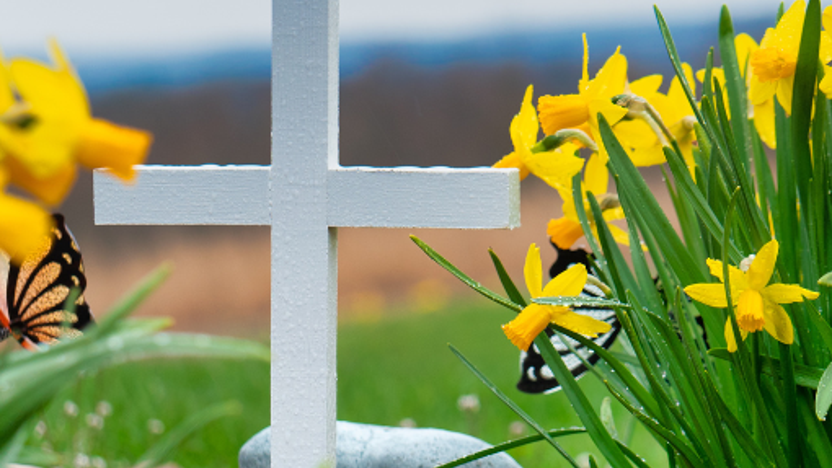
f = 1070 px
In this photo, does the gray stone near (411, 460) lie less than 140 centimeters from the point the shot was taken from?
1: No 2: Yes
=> 2
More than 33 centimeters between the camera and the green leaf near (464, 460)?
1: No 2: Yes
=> 2
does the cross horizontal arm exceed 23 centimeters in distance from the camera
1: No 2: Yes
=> 2
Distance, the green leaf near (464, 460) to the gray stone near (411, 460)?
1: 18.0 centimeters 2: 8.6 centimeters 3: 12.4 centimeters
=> 1
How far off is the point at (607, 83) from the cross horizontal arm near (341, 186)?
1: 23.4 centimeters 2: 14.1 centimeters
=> 2
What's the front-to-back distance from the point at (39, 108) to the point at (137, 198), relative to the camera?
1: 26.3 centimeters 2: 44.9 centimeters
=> 1
